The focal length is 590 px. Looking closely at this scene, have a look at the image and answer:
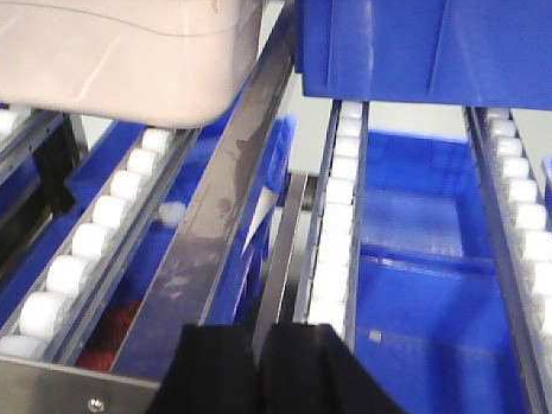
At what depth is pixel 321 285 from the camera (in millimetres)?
393

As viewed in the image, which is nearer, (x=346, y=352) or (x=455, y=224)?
(x=346, y=352)

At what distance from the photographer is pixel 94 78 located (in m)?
0.495

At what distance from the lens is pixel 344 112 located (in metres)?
0.591

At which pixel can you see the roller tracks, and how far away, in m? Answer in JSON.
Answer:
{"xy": [337, 237], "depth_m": 0.430}

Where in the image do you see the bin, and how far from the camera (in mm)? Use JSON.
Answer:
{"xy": [86, 42], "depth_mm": 472}

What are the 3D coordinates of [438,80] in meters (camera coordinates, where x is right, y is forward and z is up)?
(0.158, 0.582, 0.124)

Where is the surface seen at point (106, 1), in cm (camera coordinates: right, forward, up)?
(-12.9, 44.4, 15.7)

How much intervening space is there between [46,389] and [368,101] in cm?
42.7

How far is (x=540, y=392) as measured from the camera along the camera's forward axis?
34.7cm

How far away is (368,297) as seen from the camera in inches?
43.86

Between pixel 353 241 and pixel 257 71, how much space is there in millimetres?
237

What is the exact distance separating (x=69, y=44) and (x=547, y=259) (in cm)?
40.2

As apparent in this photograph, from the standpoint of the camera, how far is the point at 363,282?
1103 mm

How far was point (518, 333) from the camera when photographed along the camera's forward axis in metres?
0.392

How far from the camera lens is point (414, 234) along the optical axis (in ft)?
4.340

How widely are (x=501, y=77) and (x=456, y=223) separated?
2.687 feet

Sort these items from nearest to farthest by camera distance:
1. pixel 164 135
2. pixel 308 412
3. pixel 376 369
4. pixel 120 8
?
pixel 308 412
pixel 120 8
pixel 164 135
pixel 376 369

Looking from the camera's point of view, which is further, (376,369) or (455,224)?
(455,224)
